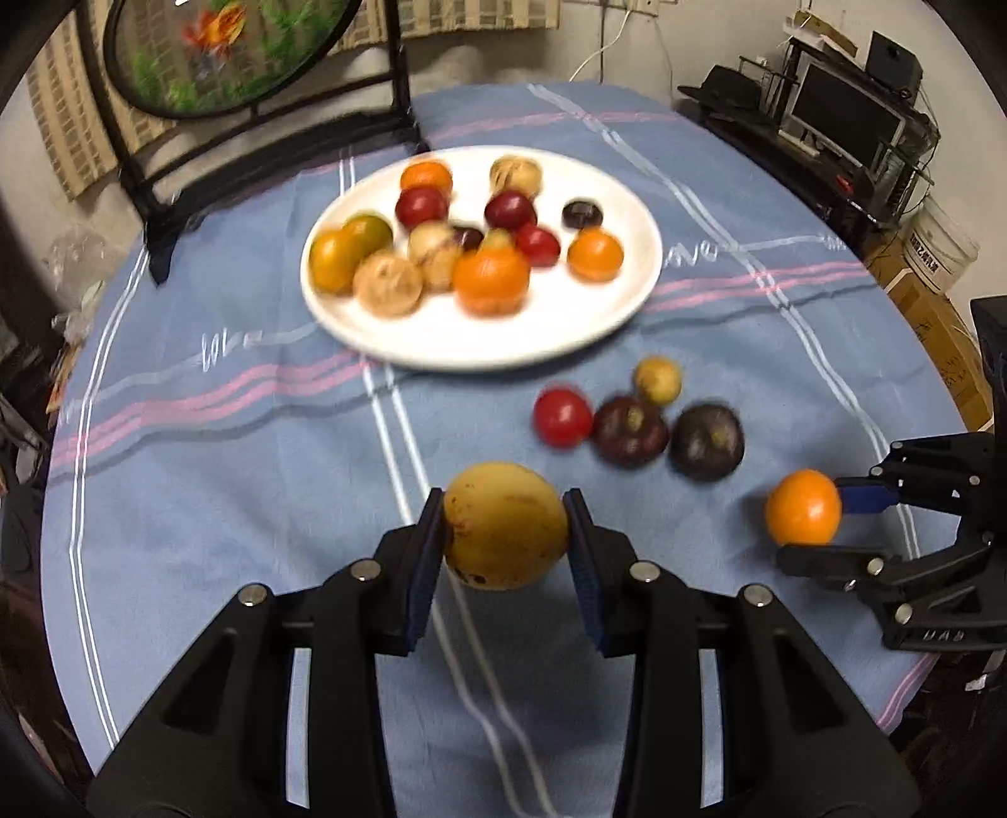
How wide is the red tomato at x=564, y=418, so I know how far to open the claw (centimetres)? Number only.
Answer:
2.9
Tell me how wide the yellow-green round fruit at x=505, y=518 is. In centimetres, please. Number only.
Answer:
3.2
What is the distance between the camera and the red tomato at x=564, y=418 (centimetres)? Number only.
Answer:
18.3
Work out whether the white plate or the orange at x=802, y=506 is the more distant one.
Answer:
white plate
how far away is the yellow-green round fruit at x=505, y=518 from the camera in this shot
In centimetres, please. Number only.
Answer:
9.6
